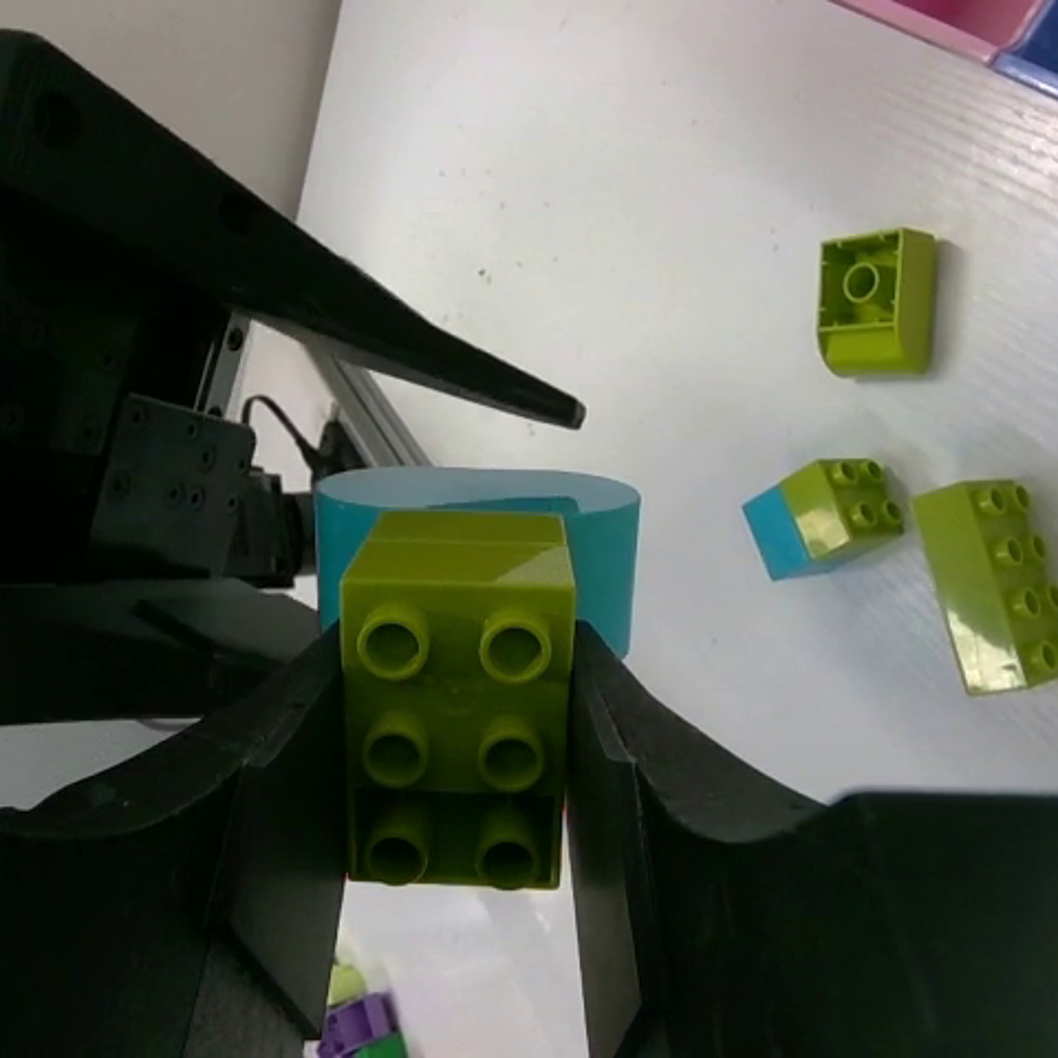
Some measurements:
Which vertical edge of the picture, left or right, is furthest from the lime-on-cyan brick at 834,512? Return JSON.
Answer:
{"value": "left"}
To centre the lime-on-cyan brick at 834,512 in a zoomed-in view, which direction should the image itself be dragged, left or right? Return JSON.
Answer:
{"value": "left"}
